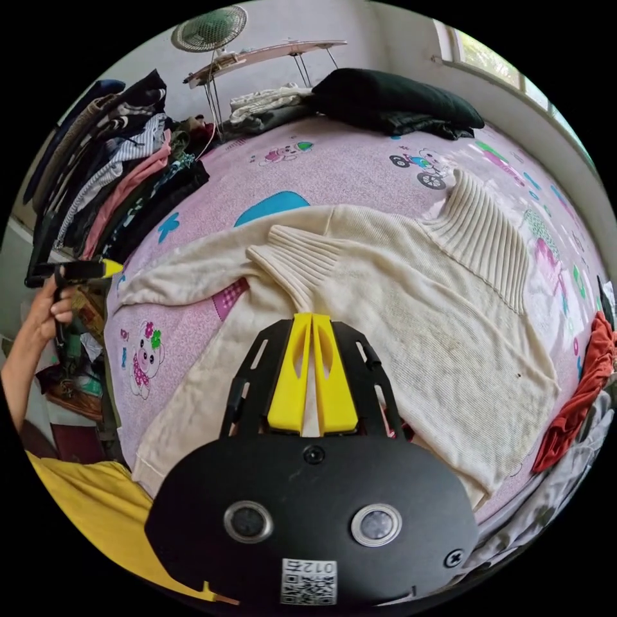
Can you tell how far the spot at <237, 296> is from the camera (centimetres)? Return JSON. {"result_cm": 22.4}
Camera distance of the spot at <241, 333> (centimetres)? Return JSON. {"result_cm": 20.0}
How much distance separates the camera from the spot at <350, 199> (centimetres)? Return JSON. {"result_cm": 24.2}
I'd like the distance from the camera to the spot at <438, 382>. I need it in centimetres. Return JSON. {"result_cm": 13.6}
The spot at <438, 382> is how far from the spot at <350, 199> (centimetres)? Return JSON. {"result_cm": 26.8}
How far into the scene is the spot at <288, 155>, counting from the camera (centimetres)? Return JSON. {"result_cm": 31.9}
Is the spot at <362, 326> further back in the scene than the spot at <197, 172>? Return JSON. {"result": false}
